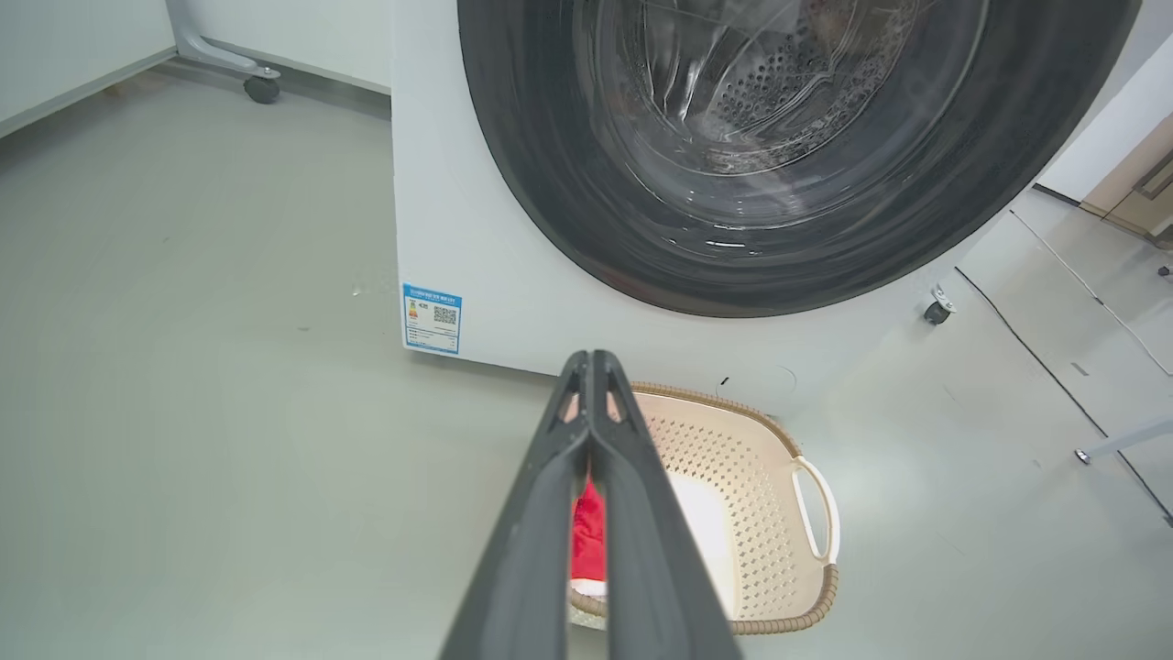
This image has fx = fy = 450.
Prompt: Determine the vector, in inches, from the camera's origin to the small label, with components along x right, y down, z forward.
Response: [-7.7, -2.2, 21.4]

